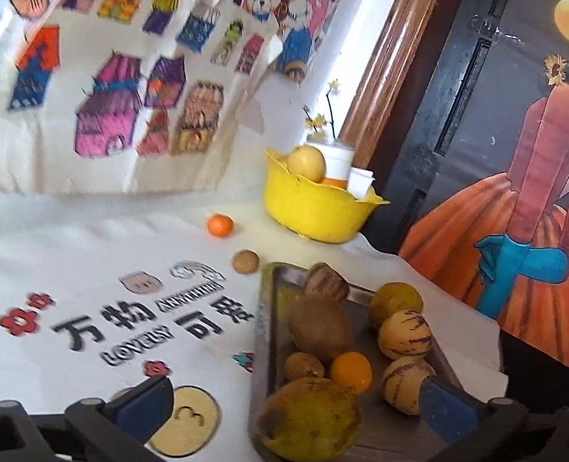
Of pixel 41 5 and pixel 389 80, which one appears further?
pixel 389 80

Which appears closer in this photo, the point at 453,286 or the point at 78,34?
the point at 78,34

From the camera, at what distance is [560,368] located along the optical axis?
78.1 centimetres

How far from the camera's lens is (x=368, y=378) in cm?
27.6

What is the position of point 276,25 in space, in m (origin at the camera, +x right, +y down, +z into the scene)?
(-0.013, -0.308, 0.515)

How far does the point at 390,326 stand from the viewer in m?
0.35

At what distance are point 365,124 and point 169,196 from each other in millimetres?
385

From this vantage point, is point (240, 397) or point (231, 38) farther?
point (231, 38)

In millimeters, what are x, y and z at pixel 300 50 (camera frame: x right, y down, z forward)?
(24, -304, 595)

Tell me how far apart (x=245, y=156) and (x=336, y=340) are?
0.40 m

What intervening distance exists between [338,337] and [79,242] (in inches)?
10.27

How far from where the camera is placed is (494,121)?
2.565ft

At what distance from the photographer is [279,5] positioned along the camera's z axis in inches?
19.55

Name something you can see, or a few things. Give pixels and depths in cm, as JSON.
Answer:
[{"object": "tangerine", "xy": [219, 224], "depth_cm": 48.6}, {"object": "metal tray", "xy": [263, 341], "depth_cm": 28.8}, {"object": "brown nut-like fruit", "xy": [244, 260], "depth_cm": 41.3}, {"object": "printed cloth", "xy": [6, 288], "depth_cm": 23.7}]

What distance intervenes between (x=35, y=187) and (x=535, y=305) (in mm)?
1007

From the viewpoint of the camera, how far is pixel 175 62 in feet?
1.30

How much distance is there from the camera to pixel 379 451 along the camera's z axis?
23.0 centimetres

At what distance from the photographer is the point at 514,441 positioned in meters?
0.07
